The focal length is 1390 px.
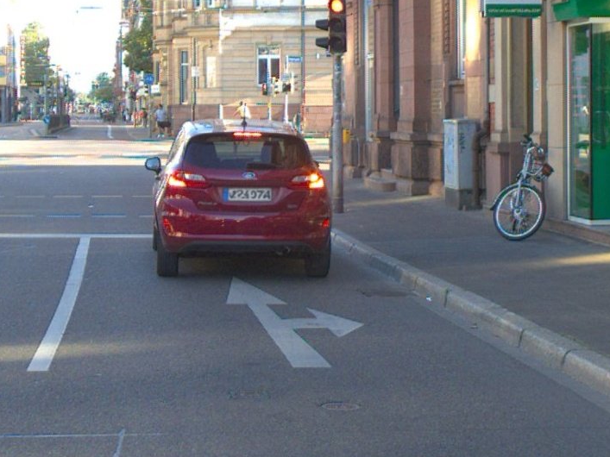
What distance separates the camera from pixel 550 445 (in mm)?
6692

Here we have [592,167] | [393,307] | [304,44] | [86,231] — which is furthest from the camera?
[304,44]

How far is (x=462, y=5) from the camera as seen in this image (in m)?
22.5

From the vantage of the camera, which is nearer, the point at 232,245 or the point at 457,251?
the point at 232,245

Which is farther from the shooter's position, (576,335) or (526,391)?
(576,335)

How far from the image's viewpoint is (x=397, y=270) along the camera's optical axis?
13962mm

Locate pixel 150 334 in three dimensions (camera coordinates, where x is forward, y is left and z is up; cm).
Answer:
(991, 109, -71)

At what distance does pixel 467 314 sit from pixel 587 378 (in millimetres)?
2790

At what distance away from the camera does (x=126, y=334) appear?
988 centimetres

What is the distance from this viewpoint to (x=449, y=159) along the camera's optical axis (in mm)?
20847

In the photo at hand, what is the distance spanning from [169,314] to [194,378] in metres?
2.78

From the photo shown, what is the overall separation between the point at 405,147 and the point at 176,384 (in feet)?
52.9

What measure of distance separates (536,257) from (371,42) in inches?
594

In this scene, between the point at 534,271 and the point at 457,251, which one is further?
the point at 457,251

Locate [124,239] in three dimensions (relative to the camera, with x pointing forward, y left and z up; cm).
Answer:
(1693, 218, -13)

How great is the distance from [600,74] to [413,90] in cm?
801

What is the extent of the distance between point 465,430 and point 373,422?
0.54 meters

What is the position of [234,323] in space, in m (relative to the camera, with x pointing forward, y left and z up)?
(10.44, 0.53, -0.67)

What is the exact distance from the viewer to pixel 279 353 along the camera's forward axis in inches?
357

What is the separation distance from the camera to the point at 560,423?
7174mm

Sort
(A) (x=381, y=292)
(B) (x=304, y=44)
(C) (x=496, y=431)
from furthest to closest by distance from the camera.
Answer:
1. (B) (x=304, y=44)
2. (A) (x=381, y=292)
3. (C) (x=496, y=431)

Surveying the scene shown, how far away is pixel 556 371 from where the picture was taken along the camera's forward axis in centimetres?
875

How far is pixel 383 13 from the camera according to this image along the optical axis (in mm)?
26211
